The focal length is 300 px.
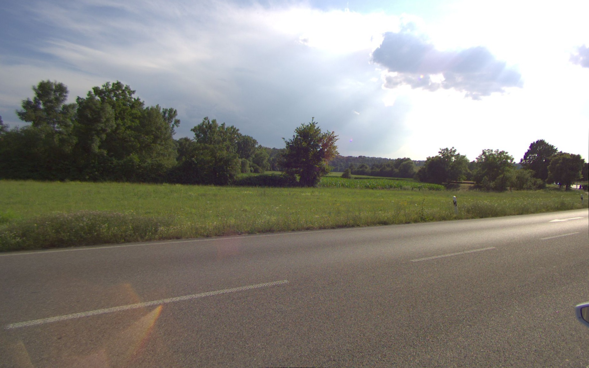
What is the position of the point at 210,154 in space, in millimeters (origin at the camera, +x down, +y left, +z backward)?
(-3926, 11059, -38833)

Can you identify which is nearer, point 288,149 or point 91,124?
point 91,124

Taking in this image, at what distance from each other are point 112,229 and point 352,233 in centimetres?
619

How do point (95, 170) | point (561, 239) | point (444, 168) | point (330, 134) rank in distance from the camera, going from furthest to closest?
point (444, 168) → point (330, 134) → point (95, 170) → point (561, 239)

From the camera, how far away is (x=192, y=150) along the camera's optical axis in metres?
37.3

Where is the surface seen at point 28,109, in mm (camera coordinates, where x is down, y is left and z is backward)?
(-8435, 30486, -34260)

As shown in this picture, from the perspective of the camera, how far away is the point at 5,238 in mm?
6096

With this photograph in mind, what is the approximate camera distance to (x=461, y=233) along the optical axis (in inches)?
364

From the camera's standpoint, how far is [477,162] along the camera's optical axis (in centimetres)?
7366

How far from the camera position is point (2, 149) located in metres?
32.5

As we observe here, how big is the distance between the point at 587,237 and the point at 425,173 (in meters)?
74.8

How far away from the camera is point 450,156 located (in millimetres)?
78206

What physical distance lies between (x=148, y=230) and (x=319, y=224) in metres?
5.22

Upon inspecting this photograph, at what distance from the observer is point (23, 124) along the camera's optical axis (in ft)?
120

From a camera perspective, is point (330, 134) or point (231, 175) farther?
point (330, 134)

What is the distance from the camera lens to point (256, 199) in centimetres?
1611

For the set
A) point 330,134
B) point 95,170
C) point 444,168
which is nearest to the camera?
point 95,170

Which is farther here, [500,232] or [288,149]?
[288,149]

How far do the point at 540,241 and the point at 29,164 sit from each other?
43.1 meters

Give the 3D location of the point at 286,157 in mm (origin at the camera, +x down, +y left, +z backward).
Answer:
(-3903, 1395, -42619)

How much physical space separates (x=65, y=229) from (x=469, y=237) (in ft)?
33.6

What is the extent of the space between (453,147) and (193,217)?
81.7 metres

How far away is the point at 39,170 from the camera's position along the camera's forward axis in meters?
32.6
